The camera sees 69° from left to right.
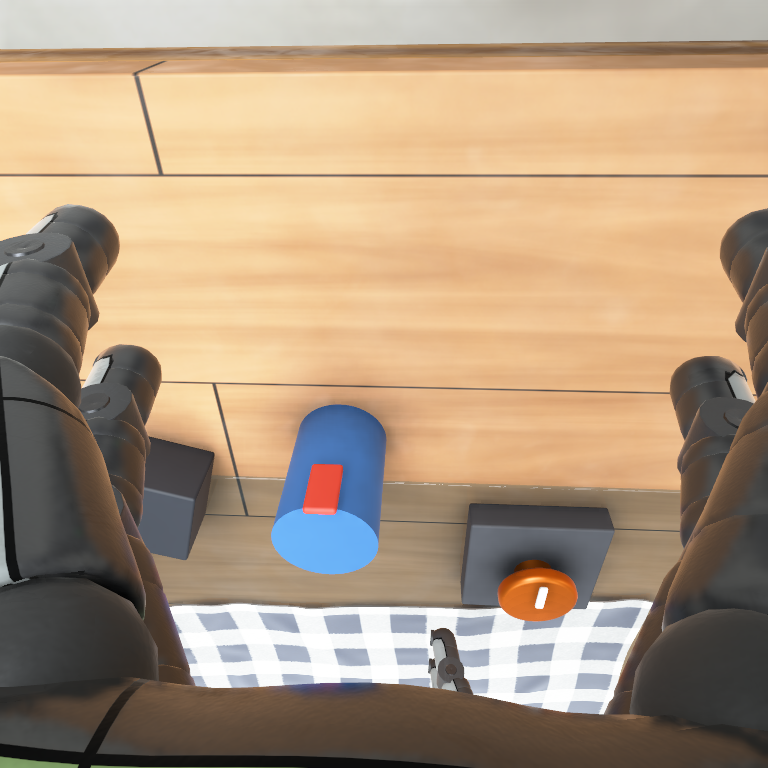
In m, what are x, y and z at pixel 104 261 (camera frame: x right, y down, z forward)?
(-0.059, -0.026, 0.119)

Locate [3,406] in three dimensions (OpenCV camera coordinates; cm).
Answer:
(-4.4, 0.3, 6.4)

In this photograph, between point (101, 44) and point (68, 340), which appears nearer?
point (68, 340)

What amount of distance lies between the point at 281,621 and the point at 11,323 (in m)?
0.498

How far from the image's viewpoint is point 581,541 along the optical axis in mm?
398

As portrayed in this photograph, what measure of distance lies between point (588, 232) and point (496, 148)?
6.5 cm

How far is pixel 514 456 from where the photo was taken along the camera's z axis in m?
0.382

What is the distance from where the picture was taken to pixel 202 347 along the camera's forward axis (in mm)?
342

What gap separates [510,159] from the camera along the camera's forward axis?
26.5cm

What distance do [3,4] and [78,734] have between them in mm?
1188

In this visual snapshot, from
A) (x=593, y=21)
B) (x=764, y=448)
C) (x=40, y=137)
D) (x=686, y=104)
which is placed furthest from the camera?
(x=593, y=21)

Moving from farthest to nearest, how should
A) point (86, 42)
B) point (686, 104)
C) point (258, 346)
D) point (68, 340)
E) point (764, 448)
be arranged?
point (86, 42), point (258, 346), point (686, 104), point (68, 340), point (764, 448)

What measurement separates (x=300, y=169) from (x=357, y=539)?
0.643ft

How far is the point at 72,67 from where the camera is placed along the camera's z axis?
270 mm

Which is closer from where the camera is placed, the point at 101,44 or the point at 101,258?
the point at 101,258

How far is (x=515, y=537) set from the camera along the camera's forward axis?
15.74 inches

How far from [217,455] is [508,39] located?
31.77 inches

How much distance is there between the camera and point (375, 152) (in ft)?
0.876

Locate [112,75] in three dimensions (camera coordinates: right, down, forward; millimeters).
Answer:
(-123, -139, 254)

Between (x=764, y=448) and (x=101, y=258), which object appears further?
(x=101, y=258)

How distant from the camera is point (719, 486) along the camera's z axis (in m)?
0.062

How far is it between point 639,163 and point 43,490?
0.282 m

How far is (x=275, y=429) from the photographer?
1.245ft
